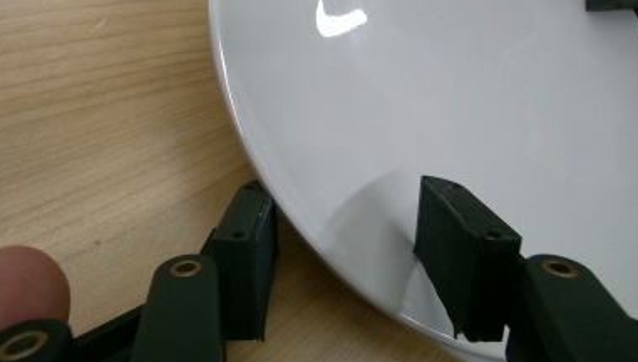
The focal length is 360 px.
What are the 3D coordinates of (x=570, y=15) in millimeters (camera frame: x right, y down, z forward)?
(125, -82, 182)

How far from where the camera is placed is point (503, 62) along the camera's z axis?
0.175 m

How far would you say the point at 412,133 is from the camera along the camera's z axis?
5.25 inches

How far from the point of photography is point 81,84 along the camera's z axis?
0.114m

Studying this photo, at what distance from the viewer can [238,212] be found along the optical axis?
0.079 m

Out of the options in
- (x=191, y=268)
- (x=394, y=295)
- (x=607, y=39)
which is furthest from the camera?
(x=607, y=39)

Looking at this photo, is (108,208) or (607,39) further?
(607,39)

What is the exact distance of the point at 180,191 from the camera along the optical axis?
0.113 metres

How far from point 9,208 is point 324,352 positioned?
95mm

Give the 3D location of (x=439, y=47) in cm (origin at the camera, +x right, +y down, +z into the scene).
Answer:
(5.3, -5.9, 16.2)

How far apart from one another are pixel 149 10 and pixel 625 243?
0.694 feet

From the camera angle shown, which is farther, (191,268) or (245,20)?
(245,20)

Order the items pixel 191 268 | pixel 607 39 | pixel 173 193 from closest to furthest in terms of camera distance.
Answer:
pixel 191 268 → pixel 173 193 → pixel 607 39

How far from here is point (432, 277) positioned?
0.291ft

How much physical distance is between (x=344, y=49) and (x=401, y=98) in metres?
0.029

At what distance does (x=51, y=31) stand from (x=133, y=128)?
0.139 feet

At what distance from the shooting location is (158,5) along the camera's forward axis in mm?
140

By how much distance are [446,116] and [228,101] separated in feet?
0.308

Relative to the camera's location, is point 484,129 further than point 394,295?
Yes

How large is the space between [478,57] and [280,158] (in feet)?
0.405

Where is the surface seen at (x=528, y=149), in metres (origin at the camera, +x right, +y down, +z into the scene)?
(0.095, -0.014, 0.165)

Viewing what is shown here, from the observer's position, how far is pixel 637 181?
168mm

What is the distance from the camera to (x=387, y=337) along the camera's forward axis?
0.121 metres
